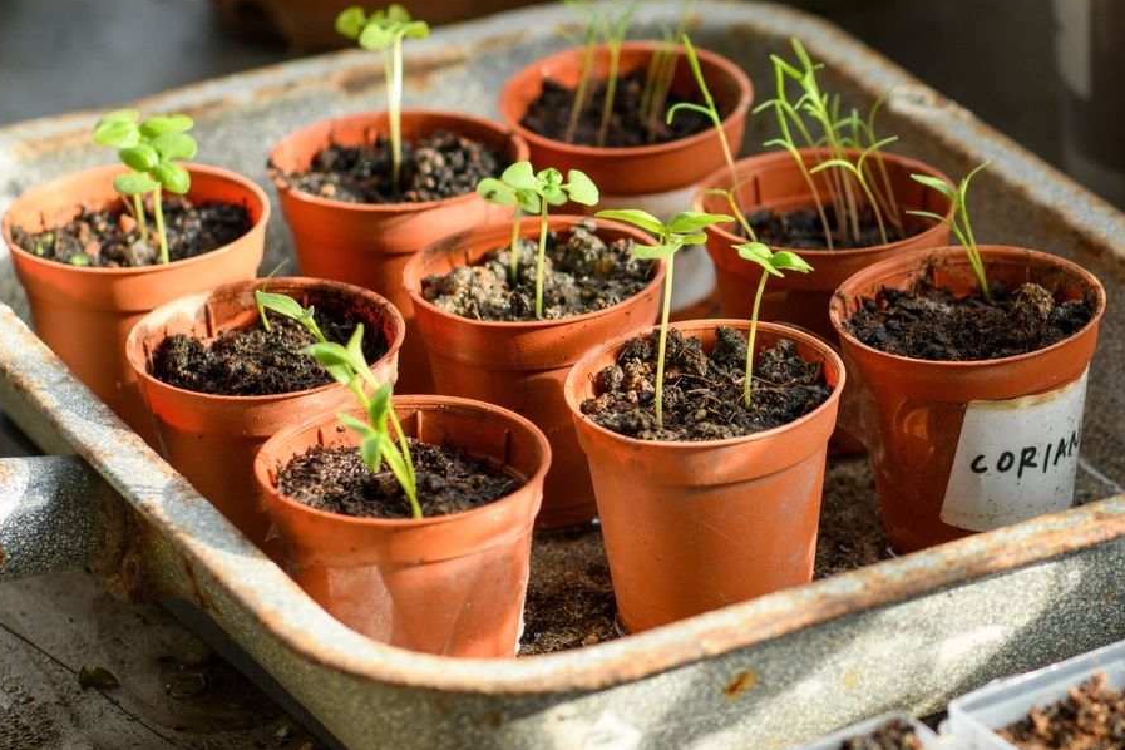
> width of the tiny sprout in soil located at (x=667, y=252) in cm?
2.3 centimeters.
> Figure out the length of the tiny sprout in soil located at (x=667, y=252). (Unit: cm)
5.2 centimeters.
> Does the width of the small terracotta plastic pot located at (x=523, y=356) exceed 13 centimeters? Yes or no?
No.
